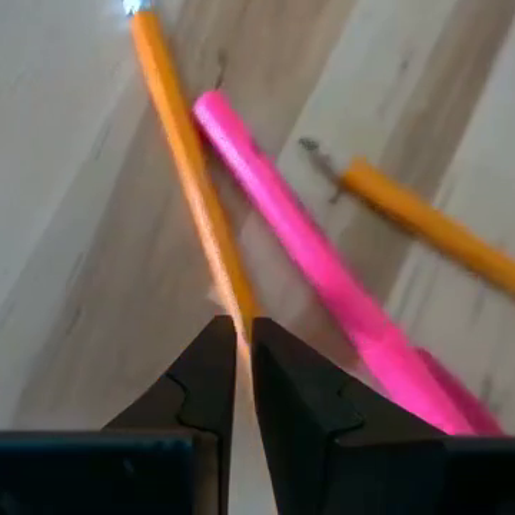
Which direction, as seen by the camera, would carry the pink marker near (319, 258) toward the orange pencil near (180, 143) rather than away from it: right or left? Answer in JSON. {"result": "left"}
Suppose the orange pencil near (180, 143) moved straight down the image without any sideways drift. Would it end up in the right half of the frame? Answer in JSON. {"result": "no"}
If the screen darkens row by row starting at the bottom, which of the pink marker near (319, 258) or the orange pencil near (180, 143) goes dark first? Answer in JSON. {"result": "the pink marker"}
